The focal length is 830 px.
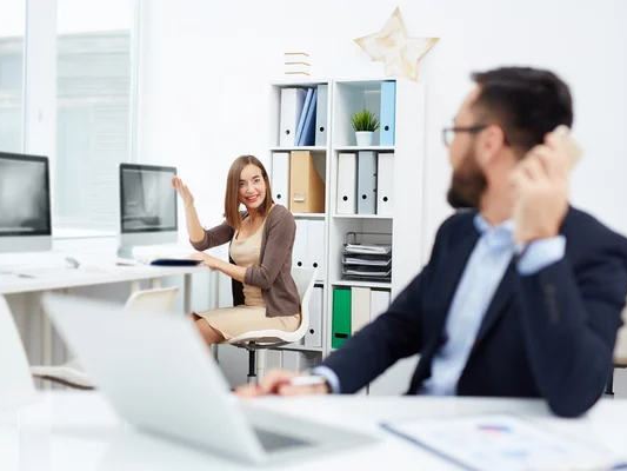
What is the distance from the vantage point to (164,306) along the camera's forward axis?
3.04 meters

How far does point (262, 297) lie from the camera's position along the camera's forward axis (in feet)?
13.5

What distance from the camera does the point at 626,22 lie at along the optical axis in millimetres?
4421

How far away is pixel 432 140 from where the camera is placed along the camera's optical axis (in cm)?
473

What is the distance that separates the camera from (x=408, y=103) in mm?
4546

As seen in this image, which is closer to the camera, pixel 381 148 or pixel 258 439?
pixel 258 439

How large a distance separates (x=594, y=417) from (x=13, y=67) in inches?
148

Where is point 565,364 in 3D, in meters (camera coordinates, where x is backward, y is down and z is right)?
(-1.26, 0.20, 0.38)

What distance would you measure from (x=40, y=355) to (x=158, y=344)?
3.03m

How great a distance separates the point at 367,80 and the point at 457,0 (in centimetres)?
72

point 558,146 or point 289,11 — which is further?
point 289,11

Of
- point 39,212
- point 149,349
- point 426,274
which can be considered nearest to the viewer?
point 149,349

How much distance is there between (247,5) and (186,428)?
4.45m

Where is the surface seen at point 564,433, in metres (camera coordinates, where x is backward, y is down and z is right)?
(-1.17, 0.28, 0.35)

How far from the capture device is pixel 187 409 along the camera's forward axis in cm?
99

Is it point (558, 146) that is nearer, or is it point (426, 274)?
point (558, 146)

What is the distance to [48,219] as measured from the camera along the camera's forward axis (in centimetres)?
359

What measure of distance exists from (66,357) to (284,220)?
1.26 meters

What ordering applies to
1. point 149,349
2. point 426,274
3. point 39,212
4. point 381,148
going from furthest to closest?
point 381,148
point 39,212
point 426,274
point 149,349

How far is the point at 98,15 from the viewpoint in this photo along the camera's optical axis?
490 centimetres

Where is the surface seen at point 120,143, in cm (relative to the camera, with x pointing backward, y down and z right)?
(-510, -57, -119)

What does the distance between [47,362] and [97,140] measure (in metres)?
1.82

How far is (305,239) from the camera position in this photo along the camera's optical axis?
4.69 meters
